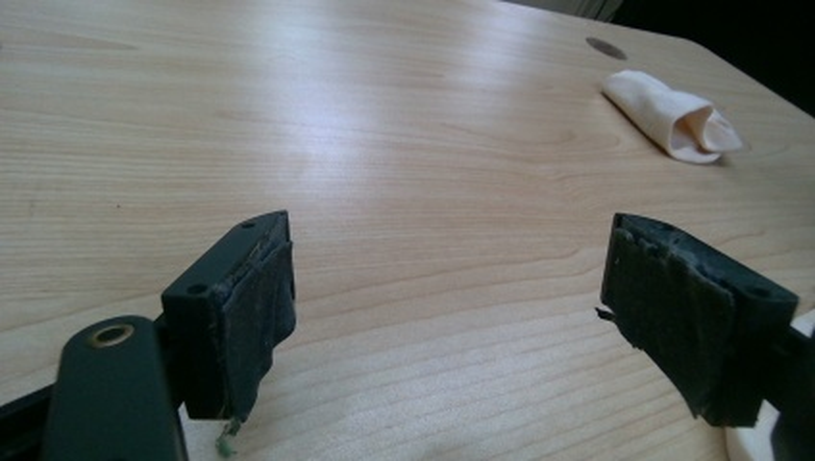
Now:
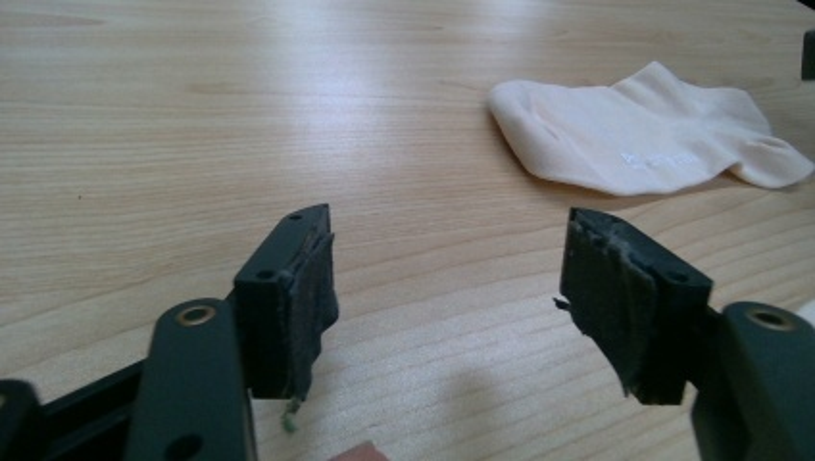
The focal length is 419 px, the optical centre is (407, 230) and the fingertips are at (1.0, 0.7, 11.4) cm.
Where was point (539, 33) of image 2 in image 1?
[527, 86]
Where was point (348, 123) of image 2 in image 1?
[360, 156]
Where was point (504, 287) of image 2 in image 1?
[503, 310]
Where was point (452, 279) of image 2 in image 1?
[456, 301]
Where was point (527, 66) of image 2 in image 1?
[519, 115]
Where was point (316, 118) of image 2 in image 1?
[331, 149]
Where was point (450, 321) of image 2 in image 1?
[455, 337]
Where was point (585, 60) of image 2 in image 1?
[568, 114]
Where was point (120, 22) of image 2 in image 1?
[153, 49]
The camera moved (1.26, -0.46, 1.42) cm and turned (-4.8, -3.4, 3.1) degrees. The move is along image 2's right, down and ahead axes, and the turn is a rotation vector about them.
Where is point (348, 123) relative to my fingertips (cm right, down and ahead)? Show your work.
In image 1: (360, 156)
Lens distortion: small
Corrected for the turn = (360, 156) rotated by (4.8, 3.4, -3.1) degrees = (379, 122)
Shift in x = 379 - 348 = 31 px
Pixels from centre = 379 - 407 = -28 px
Depth = (focal length * move right - pixels from centre * move ahead) / shift = (419 * 1.26 - (-28) * 1.42) / 31 = (527.94 - (-39.76)) / 31 = 567.7 / 31 = 18.3 cm
Right of the camera = (x - centre x) * depth / focal length = (348 - 407) * 18.3 / 419 = -2.6 cm
Down from the camera = (y - centre y) * depth / focal length = (123 - 230) * 18.3 / 419 = -4.7 cm
Offset = (right, down, depth) - fingertips = (-2.6, -4.7, 18.3) - (1.0, 0.7, 11.4) = (-3.6, -5.4, 6.9) cm
Between the fingers? no
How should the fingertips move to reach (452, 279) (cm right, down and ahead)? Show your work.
In image 1: (456, 301)
Lens distortion: small
Corrected for the turn = (456, 301) rotated by (4.8, 3.4, -3.1) degrees = (484, 262)
Shift in x = 484 - 452 = 32 px
Pixels from centre = 484 - 407 = 77 px
Depth = (focal length * move right - pixels from centre * move ahead) / shift = (419 * 1.26 - 77 * 1.42) / 32 = (527.94 - 109.34) / 32 = 418.6 / 32 = 13.1 cm
Right of the camera = (x - centre x) * depth / focal length = (452 - 407) * 13.1 / 419 = 1.4 cm
Down from the camera = (y - centre y) * depth / focal length = (279 - 230) * 13.1 / 419 = 1.5 cm
Offset = (right, down, depth) - fingertips = (1.4, 1.5, 13.1) - (1.0, 0.7, 11.4) = (0.4, 0.8, 1.7) cm
Between the fingers? maybe
